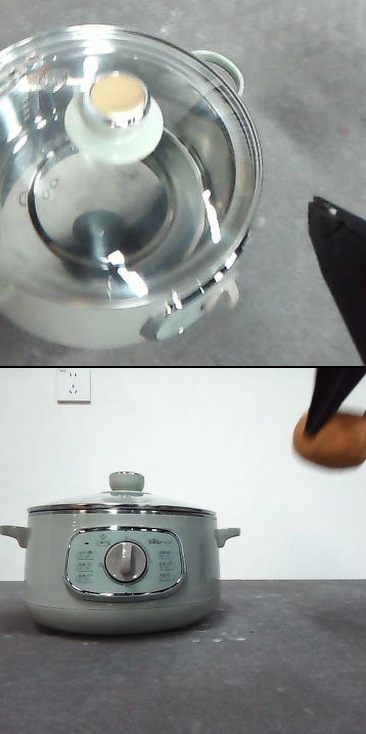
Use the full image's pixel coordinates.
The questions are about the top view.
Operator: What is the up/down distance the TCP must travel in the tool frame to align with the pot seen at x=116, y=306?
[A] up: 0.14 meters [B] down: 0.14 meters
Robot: [B] down: 0.14 meters
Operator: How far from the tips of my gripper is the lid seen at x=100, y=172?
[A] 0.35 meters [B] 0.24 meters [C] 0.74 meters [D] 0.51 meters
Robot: [A] 0.35 meters
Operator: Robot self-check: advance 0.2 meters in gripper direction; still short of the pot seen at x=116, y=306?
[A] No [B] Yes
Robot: [A] No
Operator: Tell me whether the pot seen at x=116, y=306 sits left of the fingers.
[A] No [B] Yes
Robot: [B] Yes
